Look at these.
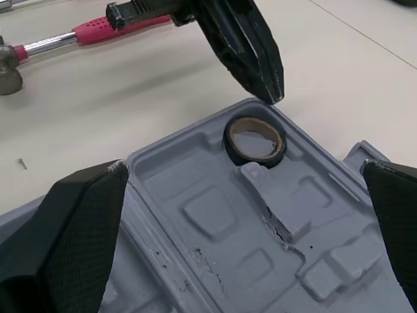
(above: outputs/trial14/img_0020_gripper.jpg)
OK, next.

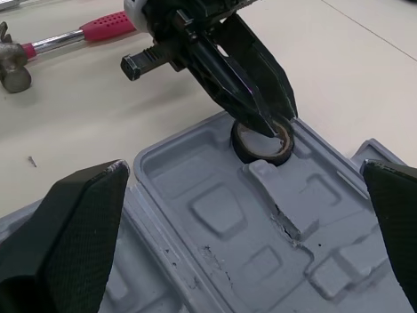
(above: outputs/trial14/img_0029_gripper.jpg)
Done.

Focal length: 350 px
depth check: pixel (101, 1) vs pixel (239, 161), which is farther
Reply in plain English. Seen from the camera, of pixel (101, 1) and pixel (239, 161) the further one is pixel (101, 1).
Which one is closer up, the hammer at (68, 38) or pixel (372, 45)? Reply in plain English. Looking at the hammer at (68, 38) and pixel (372, 45), the camera sits closer to the hammer at (68, 38).
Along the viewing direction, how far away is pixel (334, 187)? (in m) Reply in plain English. Seen from the camera, pixel (334, 187) lies at a depth of 0.224 meters.
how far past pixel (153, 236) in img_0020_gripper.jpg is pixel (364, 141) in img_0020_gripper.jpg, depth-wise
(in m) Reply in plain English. From the viewpoint, pixel (364, 141) in img_0020_gripper.jpg is farther than pixel (153, 236) in img_0020_gripper.jpg by approximately 0.031 meters.
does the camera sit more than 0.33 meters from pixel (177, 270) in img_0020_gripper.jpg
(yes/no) No
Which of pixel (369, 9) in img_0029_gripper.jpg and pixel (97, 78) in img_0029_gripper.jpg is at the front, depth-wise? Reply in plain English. Of pixel (369, 9) in img_0029_gripper.jpg and pixel (97, 78) in img_0029_gripper.jpg, the lower depth value goes to pixel (97, 78) in img_0029_gripper.jpg.
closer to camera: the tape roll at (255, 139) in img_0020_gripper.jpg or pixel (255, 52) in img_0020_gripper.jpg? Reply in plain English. Between the tape roll at (255, 139) in img_0020_gripper.jpg and pixel (255, 52) in img_0020_gripper.jpg, the one that comes first in depth is pixel (255, 52) in img_0020_gripper.jpg.
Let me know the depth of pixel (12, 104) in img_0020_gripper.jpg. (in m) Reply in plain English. From the lens, pixel (12, 104) in img_0020_gripper.jpg is about 0.262 meters away.
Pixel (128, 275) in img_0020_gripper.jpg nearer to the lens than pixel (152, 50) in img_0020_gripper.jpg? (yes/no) Yes
